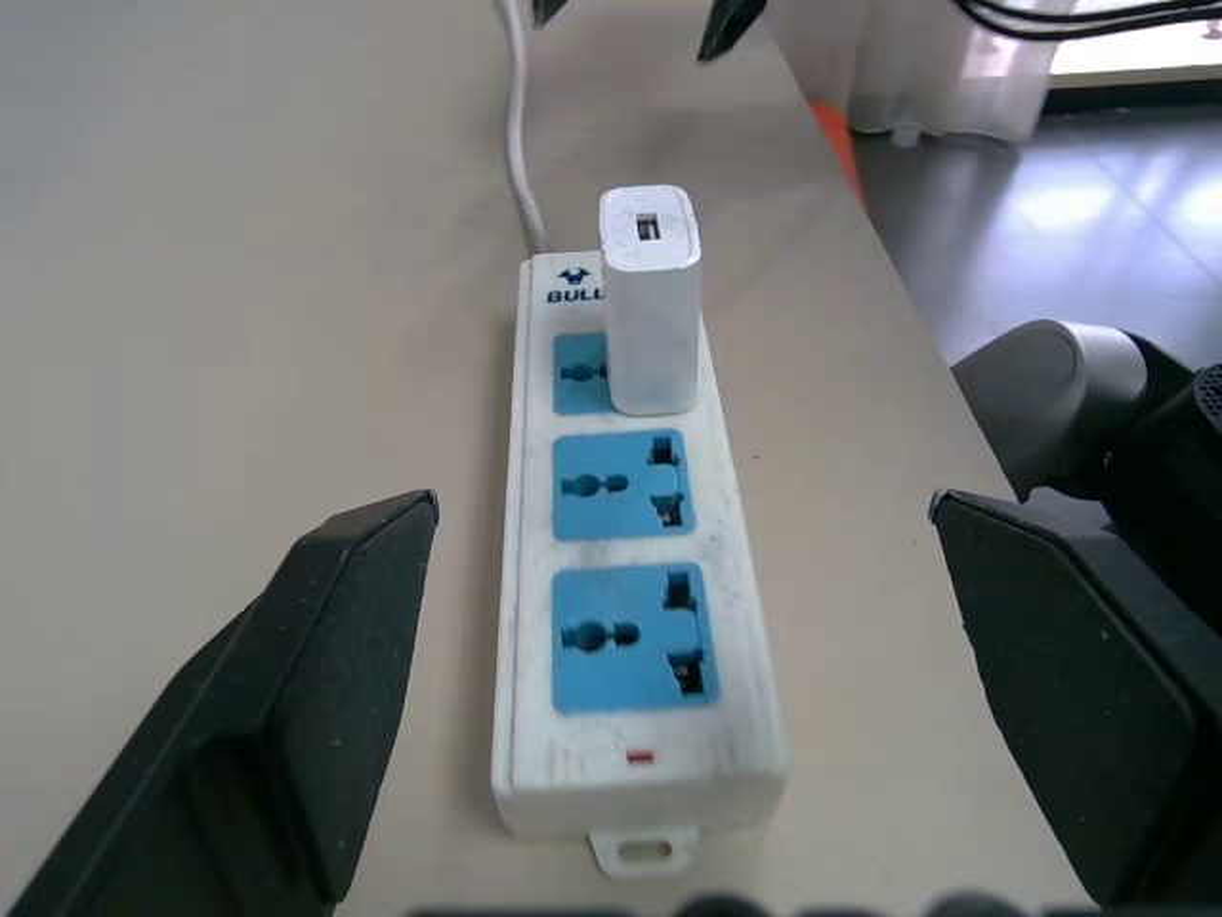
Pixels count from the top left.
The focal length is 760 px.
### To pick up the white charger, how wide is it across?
roughly 2 centimetres

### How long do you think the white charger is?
roughly 6 centimetres

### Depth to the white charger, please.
roughly 17 centimetres

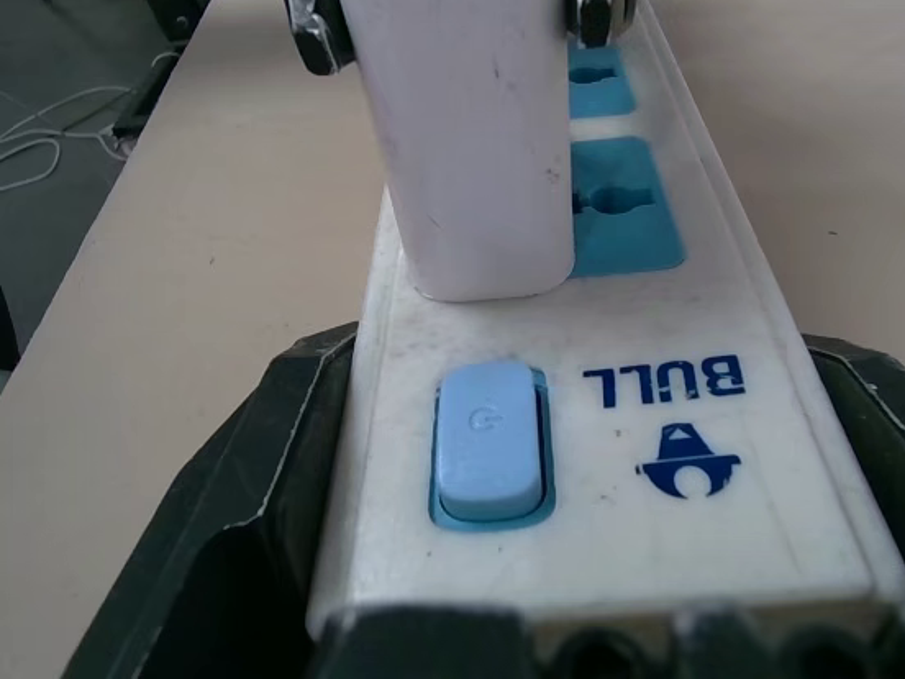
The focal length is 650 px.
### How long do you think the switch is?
roughly 2 centimetres

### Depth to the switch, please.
roughly 7 centimetres

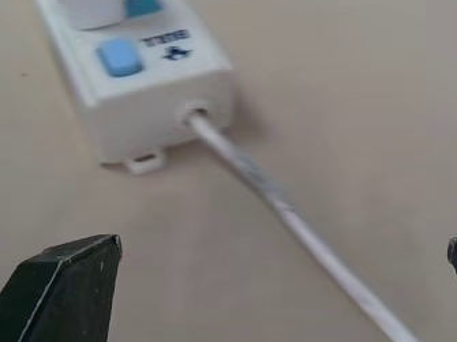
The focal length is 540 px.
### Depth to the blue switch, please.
roughly 20 centimetres

